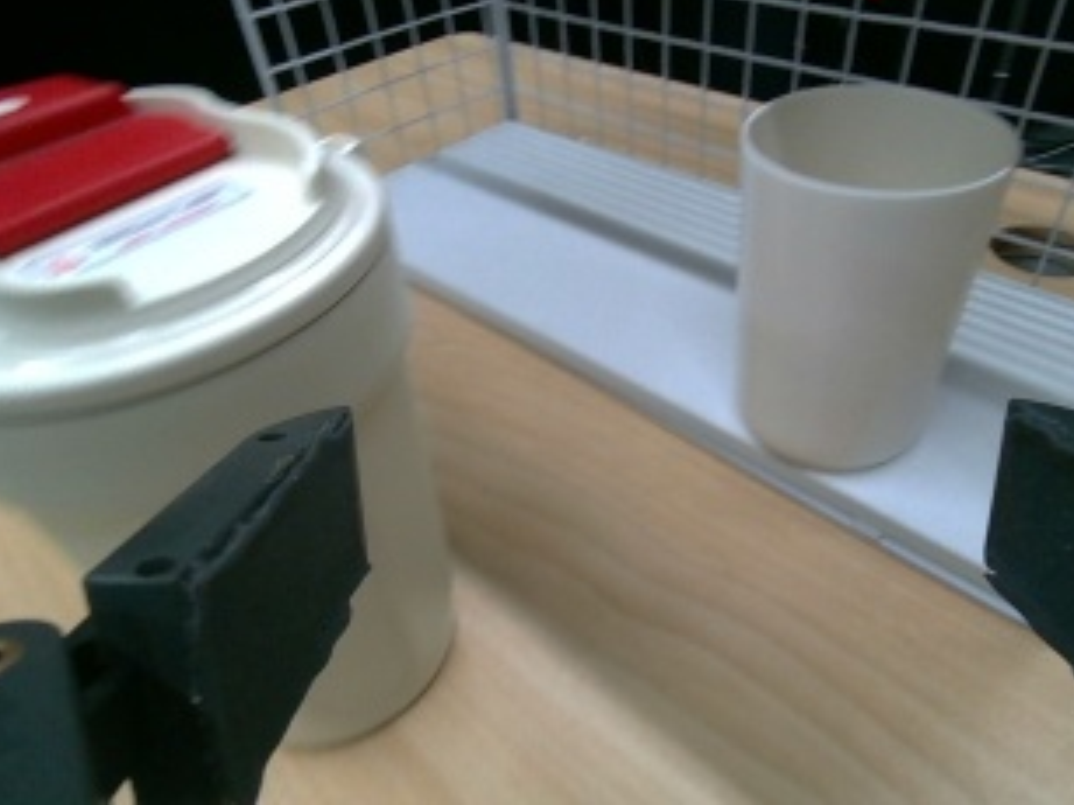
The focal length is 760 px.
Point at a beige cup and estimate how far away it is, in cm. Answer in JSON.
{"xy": [869, 271], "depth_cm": 20.0}
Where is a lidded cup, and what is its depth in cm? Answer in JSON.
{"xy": [148, 369], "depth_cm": 11.3}
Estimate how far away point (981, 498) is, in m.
0.240
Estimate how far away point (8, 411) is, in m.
0.110
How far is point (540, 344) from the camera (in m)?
0.325
